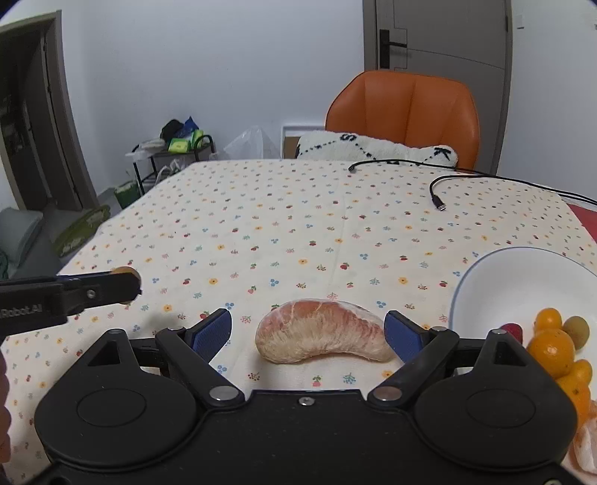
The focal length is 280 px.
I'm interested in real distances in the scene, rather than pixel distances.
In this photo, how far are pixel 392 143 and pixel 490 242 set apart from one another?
21.28 inches

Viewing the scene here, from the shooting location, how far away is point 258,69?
4.541 feet

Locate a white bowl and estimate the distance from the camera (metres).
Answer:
(515, 276), 0.176 metres

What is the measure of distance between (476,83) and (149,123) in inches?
86.69

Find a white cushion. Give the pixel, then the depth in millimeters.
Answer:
[373, 147], 715 millimeters

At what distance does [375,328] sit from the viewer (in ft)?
0.54

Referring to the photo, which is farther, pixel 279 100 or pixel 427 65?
pixel 279 100

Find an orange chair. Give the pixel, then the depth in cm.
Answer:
(406, 108), 72.5 cm

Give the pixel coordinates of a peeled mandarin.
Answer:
(586,444)

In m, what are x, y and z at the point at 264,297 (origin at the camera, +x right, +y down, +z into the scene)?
(-0.033, 0.039, 0.214)

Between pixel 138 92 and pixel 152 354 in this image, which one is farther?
pixel 138 92

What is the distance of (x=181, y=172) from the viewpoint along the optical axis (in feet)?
1.50

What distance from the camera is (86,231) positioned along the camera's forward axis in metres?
1.74

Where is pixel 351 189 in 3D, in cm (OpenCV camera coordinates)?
(5.8, -7.6, 35.8)

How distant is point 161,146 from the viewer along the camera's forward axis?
1.60m

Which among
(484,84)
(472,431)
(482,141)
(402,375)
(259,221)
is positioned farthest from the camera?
(482,141)

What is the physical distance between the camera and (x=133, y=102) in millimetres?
1615

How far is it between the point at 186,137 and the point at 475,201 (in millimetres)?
1754

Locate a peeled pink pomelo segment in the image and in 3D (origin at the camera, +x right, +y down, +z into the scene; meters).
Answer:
(321, 334), at (0.008, 0.052, 0.162)

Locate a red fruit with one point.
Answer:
[512,330]

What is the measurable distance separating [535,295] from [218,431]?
0.792ft

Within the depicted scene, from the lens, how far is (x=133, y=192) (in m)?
1.74

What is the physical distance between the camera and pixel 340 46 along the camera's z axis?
1.23m
